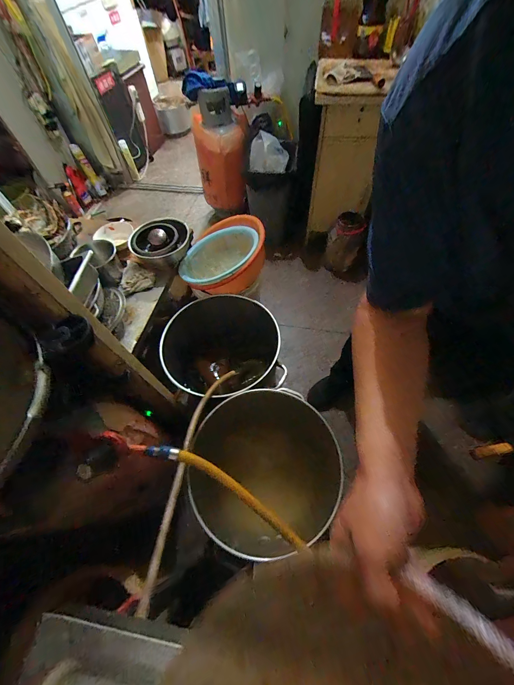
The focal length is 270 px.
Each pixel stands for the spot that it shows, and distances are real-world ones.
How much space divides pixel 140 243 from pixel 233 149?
41.52 inches

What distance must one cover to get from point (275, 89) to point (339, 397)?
5.740ft

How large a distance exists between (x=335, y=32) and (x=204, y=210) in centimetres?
120.3

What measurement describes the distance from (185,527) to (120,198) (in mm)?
2367

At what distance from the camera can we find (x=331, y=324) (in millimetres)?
1462

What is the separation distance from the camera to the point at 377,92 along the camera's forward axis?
3.587 feet

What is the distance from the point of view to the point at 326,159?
52.94 inches

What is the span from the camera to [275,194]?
1506mm

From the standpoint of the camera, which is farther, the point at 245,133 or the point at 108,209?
the point at 108,209

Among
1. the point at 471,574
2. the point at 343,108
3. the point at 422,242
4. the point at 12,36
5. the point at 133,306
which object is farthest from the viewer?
the point at 12,36

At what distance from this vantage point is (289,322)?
1.488 m

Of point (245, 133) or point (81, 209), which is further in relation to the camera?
point (81, 209)

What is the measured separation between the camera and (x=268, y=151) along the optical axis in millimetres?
1497

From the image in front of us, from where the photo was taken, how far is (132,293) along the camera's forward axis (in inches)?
39.59

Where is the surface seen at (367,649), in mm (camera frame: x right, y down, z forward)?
(104, 290, 252)

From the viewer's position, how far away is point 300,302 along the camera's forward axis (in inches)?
66.17

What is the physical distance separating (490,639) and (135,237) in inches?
47.85

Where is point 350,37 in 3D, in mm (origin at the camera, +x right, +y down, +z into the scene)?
(468, -1521, 1333)

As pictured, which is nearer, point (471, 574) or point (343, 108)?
point (471, 574)

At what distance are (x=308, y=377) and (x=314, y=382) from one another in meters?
0.039

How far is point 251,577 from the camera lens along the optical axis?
0.253m

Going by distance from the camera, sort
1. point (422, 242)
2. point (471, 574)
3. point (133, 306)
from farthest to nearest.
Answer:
point (133, 306) > point (422, 242) > point (471, 574)

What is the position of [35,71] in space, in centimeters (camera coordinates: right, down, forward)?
(-149.3, -182.0, 179.9)
